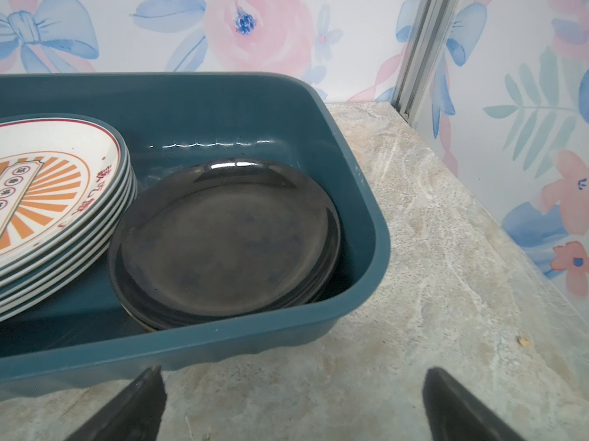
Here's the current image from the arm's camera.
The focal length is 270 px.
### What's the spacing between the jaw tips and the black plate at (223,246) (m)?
Approx. 0.121 metres

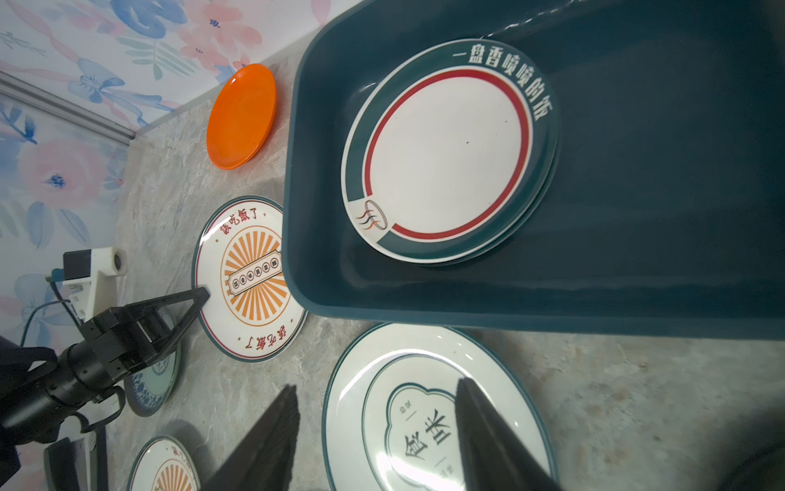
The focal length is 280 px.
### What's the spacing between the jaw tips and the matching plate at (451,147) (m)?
Approx. 0.198 metres

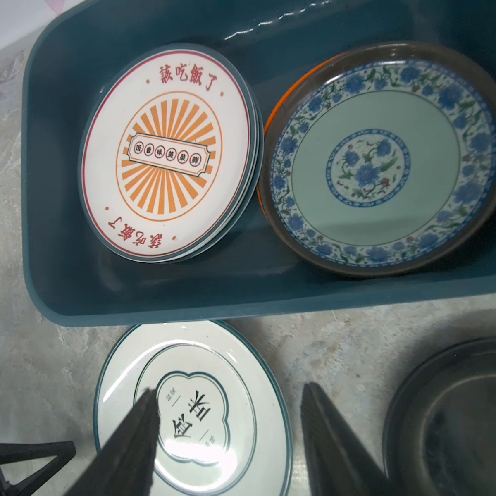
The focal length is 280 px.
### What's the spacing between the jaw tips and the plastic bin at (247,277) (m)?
Approx. 0.145 metres

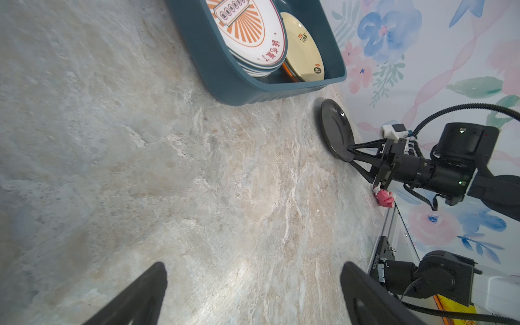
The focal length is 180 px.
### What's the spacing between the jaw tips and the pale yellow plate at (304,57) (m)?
Approx. 0.433 metres

